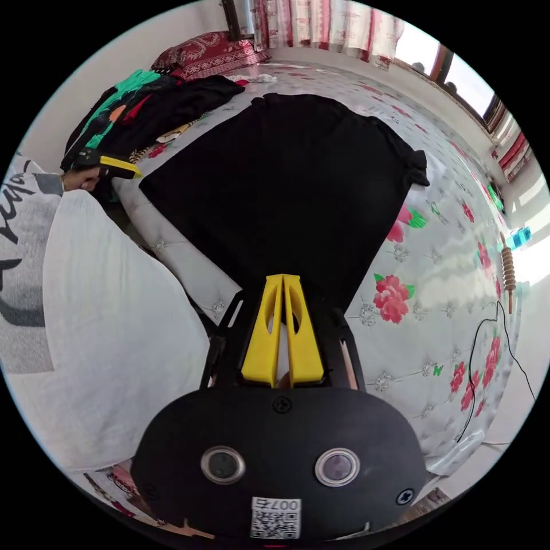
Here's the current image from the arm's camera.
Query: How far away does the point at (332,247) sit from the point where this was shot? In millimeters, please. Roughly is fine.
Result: 307 mm
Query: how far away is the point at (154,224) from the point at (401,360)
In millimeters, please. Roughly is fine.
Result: 679 mm
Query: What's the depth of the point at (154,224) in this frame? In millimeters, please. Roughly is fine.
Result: 340 mm
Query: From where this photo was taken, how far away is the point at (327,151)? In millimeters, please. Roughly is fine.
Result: 365 mm
